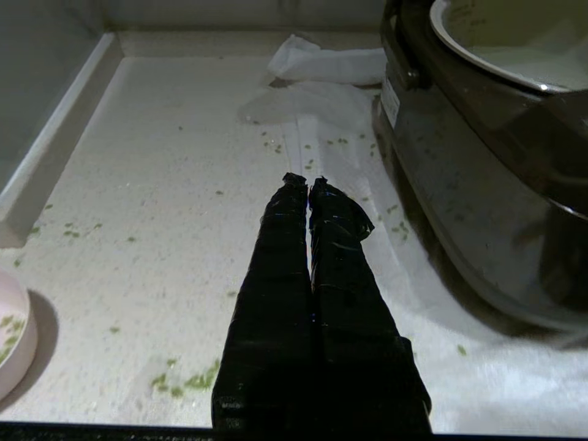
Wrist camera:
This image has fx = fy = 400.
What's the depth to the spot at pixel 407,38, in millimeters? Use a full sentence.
Measured from the camera, the spot at pixel 407,38 is 367 millimeters away.

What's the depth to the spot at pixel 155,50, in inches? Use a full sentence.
The spot at pixel 155,50 is at a depth of 26.2 inches.

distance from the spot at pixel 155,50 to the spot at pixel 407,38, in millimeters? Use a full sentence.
The distance from the spot at pixel 155,50 to the spot at pixel 407,38 is 469 millimeters.

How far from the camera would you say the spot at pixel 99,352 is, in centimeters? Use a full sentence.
Seen from the camera, the spot at pixel 99,352 lies at a depth of 31.6 centimeters.

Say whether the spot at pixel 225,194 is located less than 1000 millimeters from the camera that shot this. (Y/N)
Y

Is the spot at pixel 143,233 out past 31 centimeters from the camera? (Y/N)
Y

